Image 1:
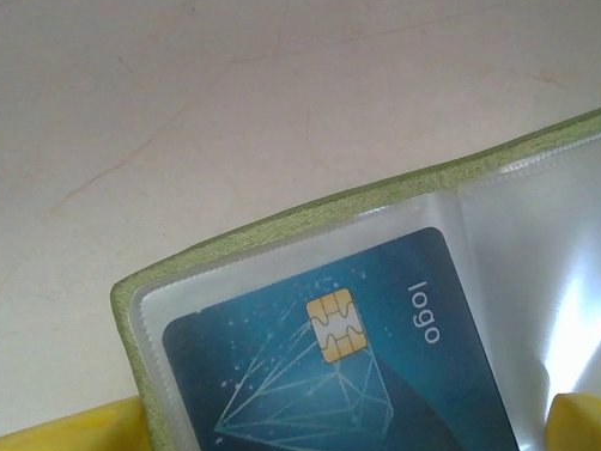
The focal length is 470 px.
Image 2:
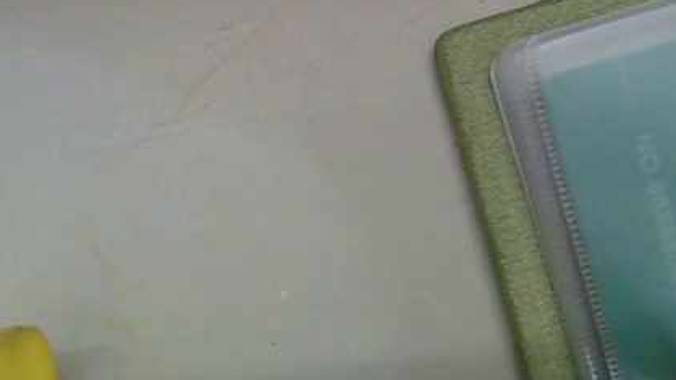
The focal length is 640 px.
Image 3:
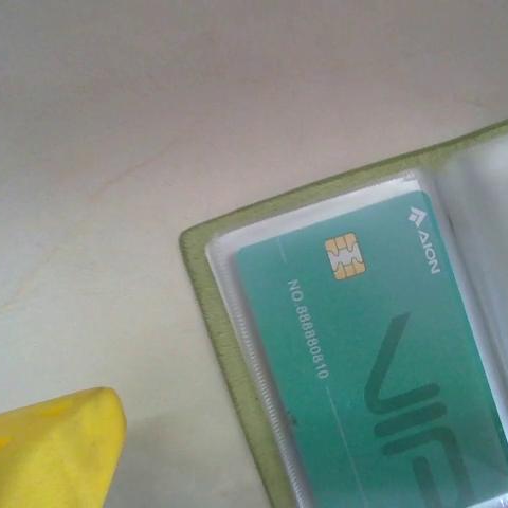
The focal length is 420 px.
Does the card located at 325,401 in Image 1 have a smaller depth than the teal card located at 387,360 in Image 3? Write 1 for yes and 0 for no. 1
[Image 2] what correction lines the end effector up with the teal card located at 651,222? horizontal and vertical 44 mm to the right, 15 mm up
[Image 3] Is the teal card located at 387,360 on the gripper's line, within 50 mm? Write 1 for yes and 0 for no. 1
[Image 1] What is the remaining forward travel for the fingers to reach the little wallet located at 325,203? 29 mm
